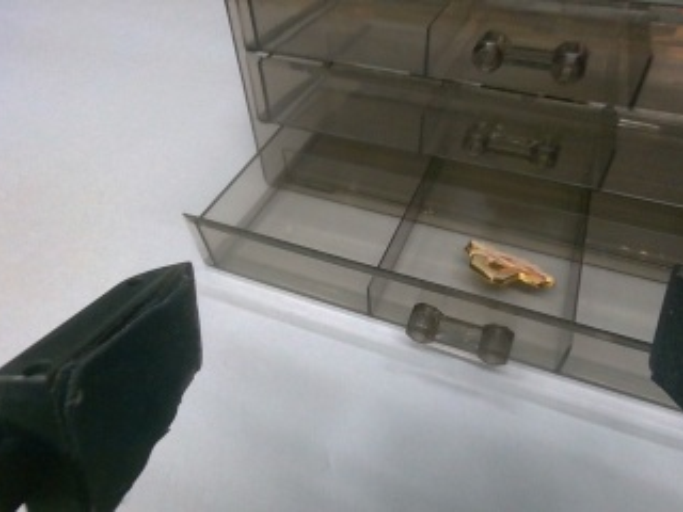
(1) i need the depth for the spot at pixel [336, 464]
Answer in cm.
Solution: The spot at pixel [336, 464] sits 14.7 cm from the camera.
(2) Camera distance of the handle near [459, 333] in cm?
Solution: The handle near [459, 333] has a depth from the camera of 15.4 cm.
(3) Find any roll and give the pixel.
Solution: I can't tell, because I don't see any roll.
